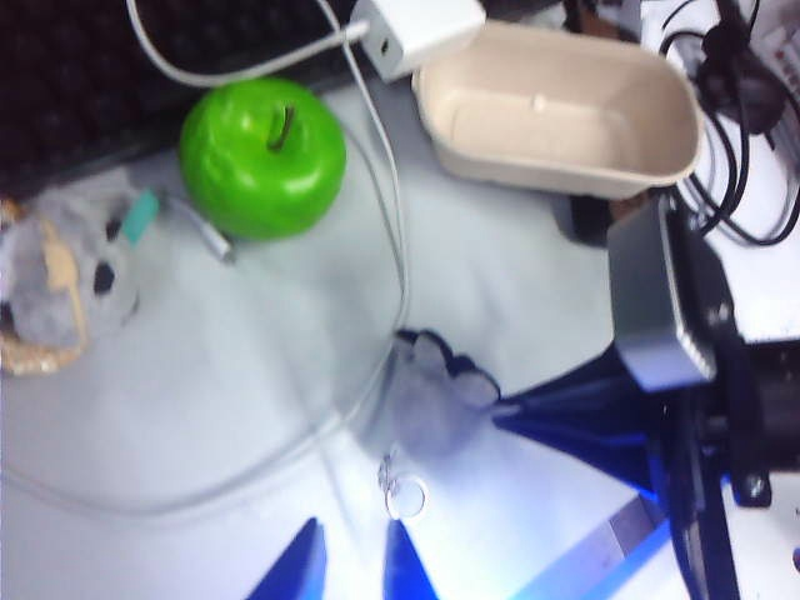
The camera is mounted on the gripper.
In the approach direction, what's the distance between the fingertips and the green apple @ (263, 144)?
To be level with the green apple @ (263, 144), the gripper must still advance 8.1 inches.
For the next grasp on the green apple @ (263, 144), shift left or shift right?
Aligning the TCP with the green apple @ (263, 144) requires a shift to the left.
